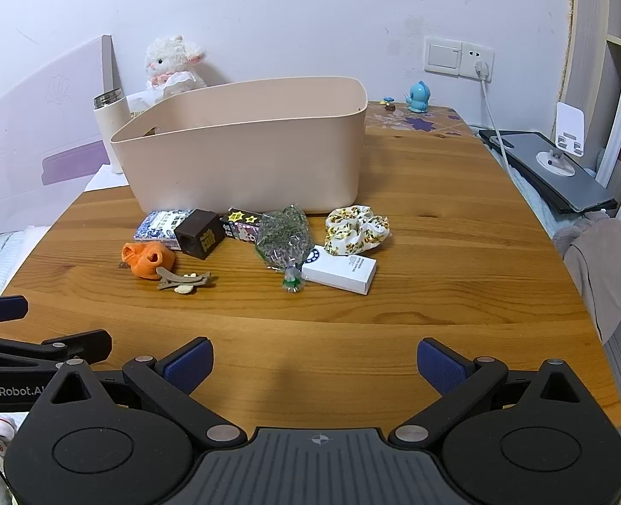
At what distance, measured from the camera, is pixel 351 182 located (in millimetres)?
328

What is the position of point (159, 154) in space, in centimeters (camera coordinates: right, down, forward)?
(-15.7, -10.3, 29.4)

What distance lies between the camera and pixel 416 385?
20.2 cm

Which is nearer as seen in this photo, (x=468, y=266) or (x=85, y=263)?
(x=468, y=266)

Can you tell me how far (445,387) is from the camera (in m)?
0.099

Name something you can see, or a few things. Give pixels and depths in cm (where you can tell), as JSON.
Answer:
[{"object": "wooden table", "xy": [449, 244], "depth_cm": 30.7}, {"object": "white thermos", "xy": [109, 125], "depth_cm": 44.2}, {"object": "orange cloth", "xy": [147, 259], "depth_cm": 28.1}, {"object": "plush lamb", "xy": [172, 67], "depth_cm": 56.9}, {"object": "wall socket cable", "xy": [498, 137]}, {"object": "black cartoon box", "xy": [240, 223], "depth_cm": 31.5}]

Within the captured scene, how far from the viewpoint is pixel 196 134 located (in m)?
0.275

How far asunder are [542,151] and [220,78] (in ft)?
2.583

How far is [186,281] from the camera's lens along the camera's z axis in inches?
11.07

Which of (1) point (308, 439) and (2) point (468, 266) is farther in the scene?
(2) point (468, 266)

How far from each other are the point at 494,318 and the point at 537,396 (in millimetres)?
204

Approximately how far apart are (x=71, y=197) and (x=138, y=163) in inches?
30.15

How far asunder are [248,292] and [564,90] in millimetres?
894

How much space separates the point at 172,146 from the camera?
286 millimetres

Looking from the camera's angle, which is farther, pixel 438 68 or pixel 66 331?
pixel 438 68

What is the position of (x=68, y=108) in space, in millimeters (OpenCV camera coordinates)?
(-688, -416, 643)

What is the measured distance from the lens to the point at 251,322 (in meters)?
0.253

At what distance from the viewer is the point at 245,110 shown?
1.473 ft
